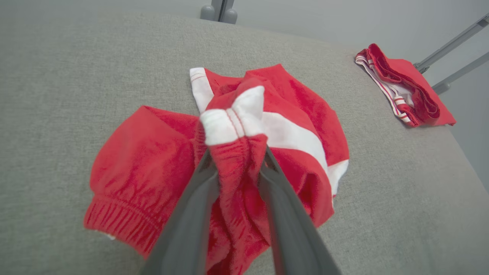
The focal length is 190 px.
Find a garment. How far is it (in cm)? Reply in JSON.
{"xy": [420, 109], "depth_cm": 31.7}
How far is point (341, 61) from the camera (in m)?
0.36
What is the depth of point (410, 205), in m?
0.23
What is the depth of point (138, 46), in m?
0.22
